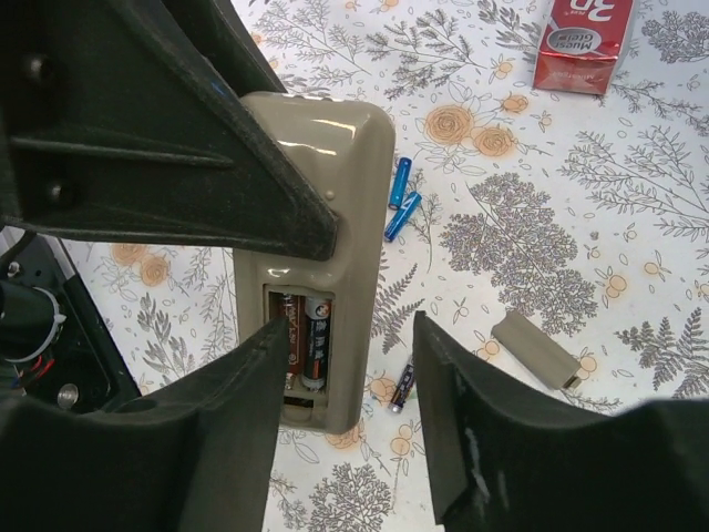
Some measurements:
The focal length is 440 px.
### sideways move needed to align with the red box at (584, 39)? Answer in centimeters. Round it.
Roughly 17 cm to the right for the red box at (584, 39).

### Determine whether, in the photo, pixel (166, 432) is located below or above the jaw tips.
Pixel (166, 432) appears below the jaw tips in the photo.

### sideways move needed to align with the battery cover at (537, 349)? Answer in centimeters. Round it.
Roughly 12 cm to the right for the battery cover at (537, 349).

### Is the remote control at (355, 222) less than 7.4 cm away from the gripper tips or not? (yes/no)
Yes.

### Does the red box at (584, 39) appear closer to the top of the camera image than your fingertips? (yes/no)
Yes.

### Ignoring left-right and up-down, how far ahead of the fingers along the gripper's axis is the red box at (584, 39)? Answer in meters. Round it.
Estimated 0.26 m.

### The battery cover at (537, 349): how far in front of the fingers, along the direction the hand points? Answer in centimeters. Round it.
7 cm in the pointing direction.

